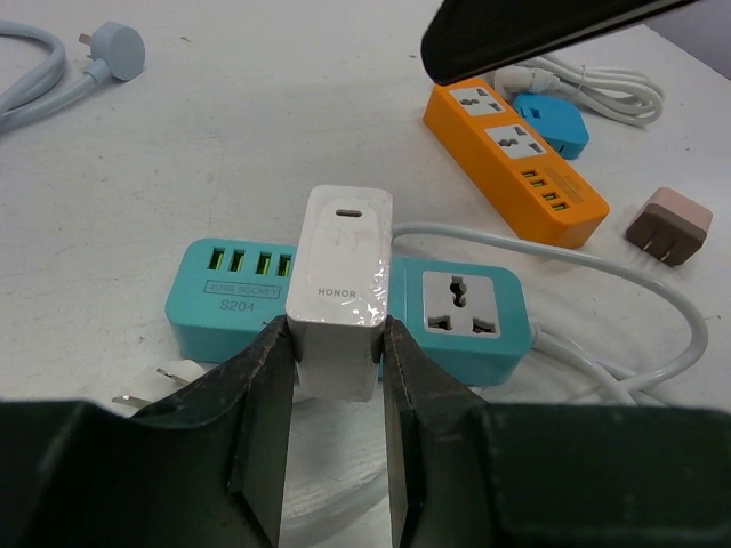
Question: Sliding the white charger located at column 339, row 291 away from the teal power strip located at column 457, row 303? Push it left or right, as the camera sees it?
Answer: Left.

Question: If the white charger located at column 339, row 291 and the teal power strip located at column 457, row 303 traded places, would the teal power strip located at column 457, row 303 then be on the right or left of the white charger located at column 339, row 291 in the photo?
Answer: Left.

